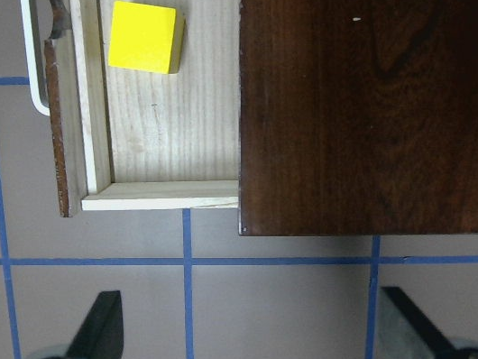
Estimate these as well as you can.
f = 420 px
The lateral correction needed for the block is to the left.
Along the tool axis, the block sits beyond the tool tip by 178 mm.
In the camera picture, the jaws need to travel toward the block by going up.
